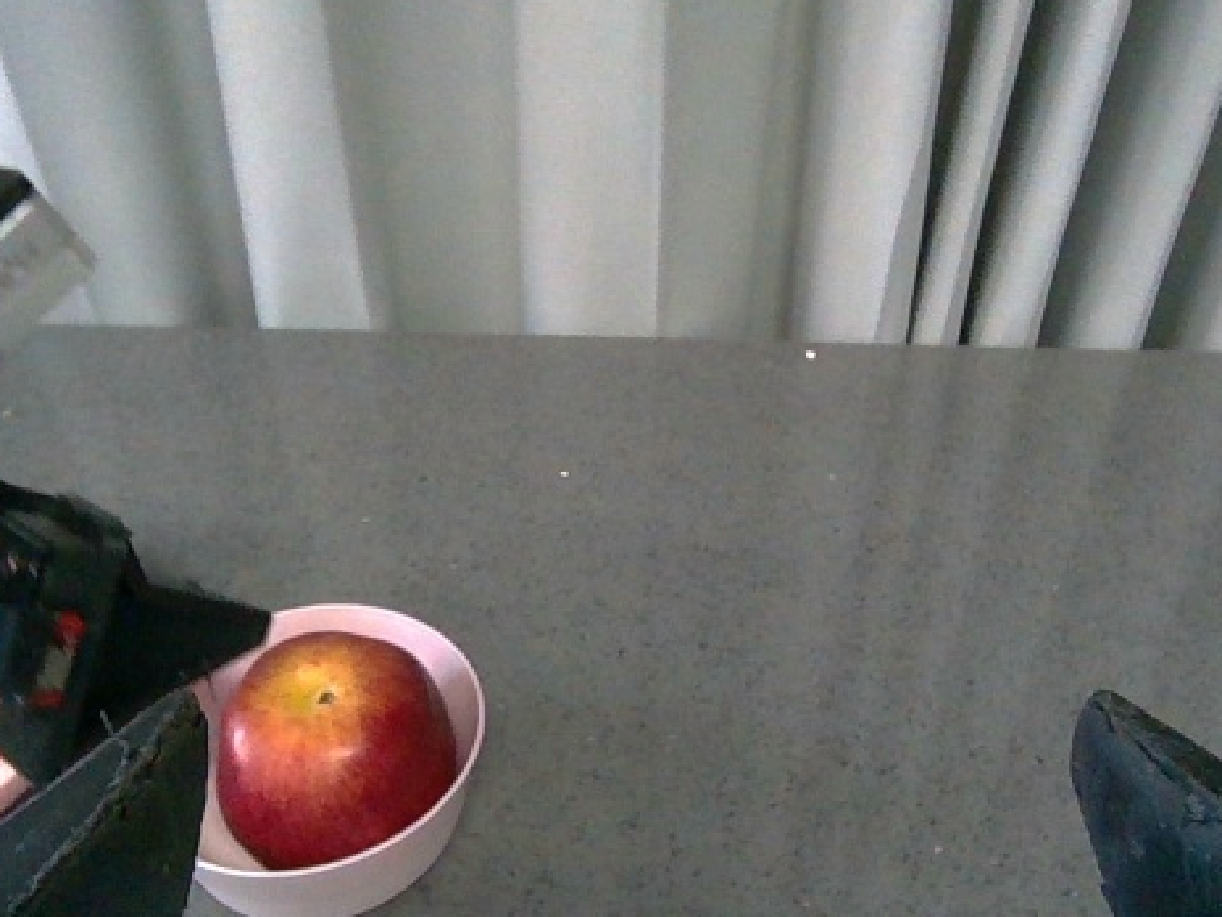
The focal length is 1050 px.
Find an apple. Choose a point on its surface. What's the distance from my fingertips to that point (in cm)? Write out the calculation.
Where the fingertips would meet: pixel (636, 722), depth ≈ 10.0 cm
Apple: pixel (338, 757), depth ≈ 33.4 cm
Ahead = object depth - fingertip depth = 33.4 - 10.0 = 23.4 cm
Right of the fingertips ≈ -7.7 cm
Down from the fingertips ≈ 6.4 cm
Distance = √(ahead² + right² + down²) = √(23.4² + (-7.7)² + 6.4²) = 25.5 cm
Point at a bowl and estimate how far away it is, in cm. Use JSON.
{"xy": [338, 889], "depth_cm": 33.8}
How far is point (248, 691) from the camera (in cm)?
35.3
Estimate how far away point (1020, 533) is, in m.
0.538
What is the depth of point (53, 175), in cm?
69.4
